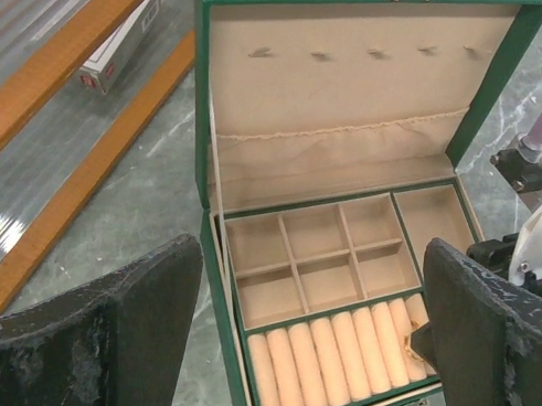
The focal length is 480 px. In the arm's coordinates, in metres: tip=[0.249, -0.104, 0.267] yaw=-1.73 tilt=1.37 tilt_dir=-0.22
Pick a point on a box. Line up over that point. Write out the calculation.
Box: at (357, 65)
Where the gripper would land: (234, 343)
Error right in the picture ≈ 0.053 m
Error up in the picture ≈ 0.169 m
Picture right, in the arm's axes = (cos(yaw), sin(yaw)) = (cos(-1.73), sin(-1.73)) = (-0.159, -0.987)
Picture up, in the arm's axes = (-sin(yaw), cos(yaw)) = (0.987, -0.159)
Move = error right * picture right + error up * picture up = 0.053 * (-0.159, -0.987) + 0.169 * (0.987, -0.159) = (0.158, -0.079) m
Goal = tip + move = (0.249, -0.104) + (0.158, -0.079) = (0.407, -0.183) m
Length of the move = sqrt(0.158^2 + (-0.079)^2) = 0.177 m
Lined up before moving (within 0.02 m)? 0.177 >= 0.02, so no
